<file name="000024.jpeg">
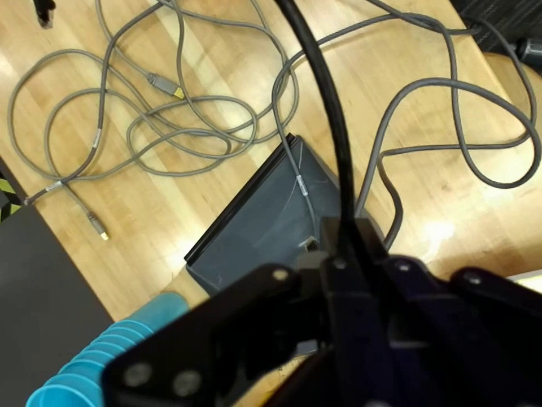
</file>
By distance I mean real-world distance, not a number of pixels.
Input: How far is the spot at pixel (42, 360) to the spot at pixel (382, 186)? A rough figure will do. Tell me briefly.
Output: Around 187 centimetres.
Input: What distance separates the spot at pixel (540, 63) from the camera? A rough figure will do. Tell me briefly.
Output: 130 centimetres or so.
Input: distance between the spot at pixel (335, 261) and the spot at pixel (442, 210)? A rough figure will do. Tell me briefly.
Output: approx 42 centimetres
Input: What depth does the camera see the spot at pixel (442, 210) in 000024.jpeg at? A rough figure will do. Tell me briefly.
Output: Around 50 centimetres.
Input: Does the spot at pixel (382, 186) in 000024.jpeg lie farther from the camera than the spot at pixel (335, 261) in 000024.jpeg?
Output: yes
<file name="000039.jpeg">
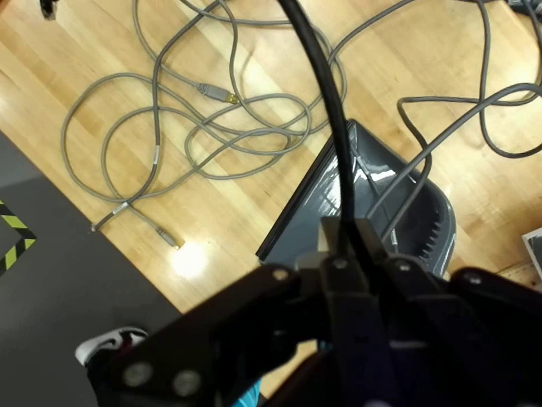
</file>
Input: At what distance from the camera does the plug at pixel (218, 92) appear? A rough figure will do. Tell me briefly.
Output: Depth: 54 centimetres.
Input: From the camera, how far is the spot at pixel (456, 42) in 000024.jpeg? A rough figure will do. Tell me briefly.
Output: That's 46 centimetres.
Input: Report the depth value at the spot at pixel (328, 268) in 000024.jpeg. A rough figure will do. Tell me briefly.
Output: Close to 12 centimetres.
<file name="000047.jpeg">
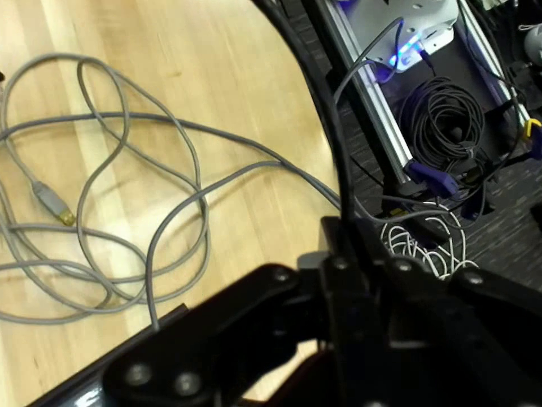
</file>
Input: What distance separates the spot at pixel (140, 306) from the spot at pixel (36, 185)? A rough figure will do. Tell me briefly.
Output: Somewhere around 16 centimetres.
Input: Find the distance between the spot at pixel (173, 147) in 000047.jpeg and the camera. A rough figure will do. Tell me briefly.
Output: I'd estimate 48 centimetres.
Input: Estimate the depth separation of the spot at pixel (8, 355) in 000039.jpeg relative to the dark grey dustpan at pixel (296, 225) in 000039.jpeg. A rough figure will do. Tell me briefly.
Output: About 126 centimetres.
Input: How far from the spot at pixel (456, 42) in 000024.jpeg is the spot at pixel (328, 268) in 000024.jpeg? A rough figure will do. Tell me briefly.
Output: That's roughly 44 centimetres.
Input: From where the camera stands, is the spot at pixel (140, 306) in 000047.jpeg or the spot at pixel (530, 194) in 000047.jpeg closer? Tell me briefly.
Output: The nearer one is the spot at pixel (140, 306) in 000047.jpeg.
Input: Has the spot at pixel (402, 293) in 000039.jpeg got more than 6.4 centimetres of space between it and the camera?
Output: yes
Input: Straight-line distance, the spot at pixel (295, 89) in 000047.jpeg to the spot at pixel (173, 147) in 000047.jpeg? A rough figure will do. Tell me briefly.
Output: It's about 18 centimetres.
